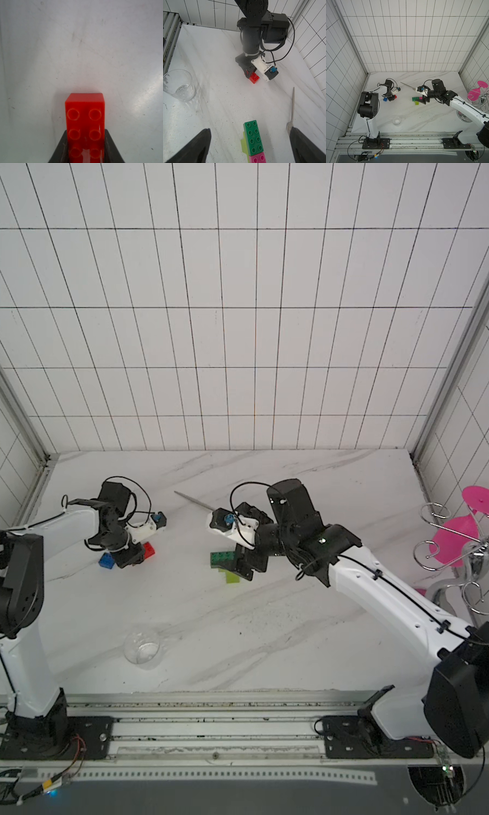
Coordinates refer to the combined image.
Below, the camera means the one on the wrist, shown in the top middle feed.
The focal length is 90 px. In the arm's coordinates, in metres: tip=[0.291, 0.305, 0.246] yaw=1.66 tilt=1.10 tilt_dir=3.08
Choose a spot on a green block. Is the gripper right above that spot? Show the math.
Green block: at (253, 138)
Going straight down, the gripper lands at: (228, 144)
Gap right in the picture ≈ 0.048 m
Gap up in the picture ≈ 0.008 m
Picture right, in the arm's axes = (cos(yaw), sin(yaw)) = (cos(1.66), sin(1.66)) = (-0.089, 0.996)
Picture up, in the arm's axes = (-sin(yaw), cos(yaw)) = (-0.996, -0.089)
Move = gap right × picture right + gap up × picture up = 0.048 × (-0.089, 0.996) + 0.008 × (-0.996, -0.089) = (-0.012, 0.047) m
New position = tip + move = (0.291, 0.305) + (-0.012, 0.047) = (0.279, 0.352) m
Distance to move = √((-0.012)² + 0.047²) = 0.049 m
Lined up (within 0.02 m)? 0.049 ≥ 0.02, so no
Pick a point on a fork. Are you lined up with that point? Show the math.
Fork: at (293, 104)
Going straight down, the gripper lands at: (228, 144)
Gap right in the picture ≈ 0.254 m
Gap up in the picture ≈ 0.143 m
Picture right, in the arm's axes = (cos(yaw), sin(yaw)) = (cos(1.66), sin(1.66)) = (-0.089, 0.996)
Picture up, in the arm's axes = (-sin(yaw), cos(yaw)) = (-0.996, -0.089)
Move = gap right × picture right + gap up × picture up = 0.254 × (-0.089, 0.996) + 0.143 × (-0.996, -0.089) = (-0.165, 0.240) m
New position = tip + move = (0.291, 0.305) + (-0.165, 0.240) = (0.126, 0.545) m
Distance to move = √((-0.165)² + 0.240²) = 0.291 m
Lined up (within 0.02 m)? 0.291 ≥ 0.02, so no
